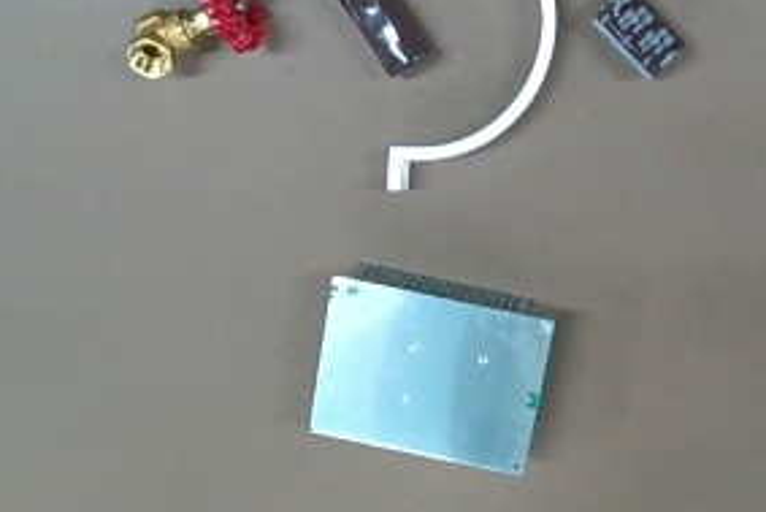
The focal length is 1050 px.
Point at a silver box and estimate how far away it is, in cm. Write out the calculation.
Pixel: (431, 364)
Edge pixels: (324, 345), (541, 390)
Size in the image = sqrt((541 - 324)**2 + (390 - 345)**2) = 222 px
Real size ~ 12.8 cm
Depth = focal length * real size / size in the image = 1050 * 12.8 / 222 = 60.5 cm
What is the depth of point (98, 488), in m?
0.676
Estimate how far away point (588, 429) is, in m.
0.647
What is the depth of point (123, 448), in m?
0.670
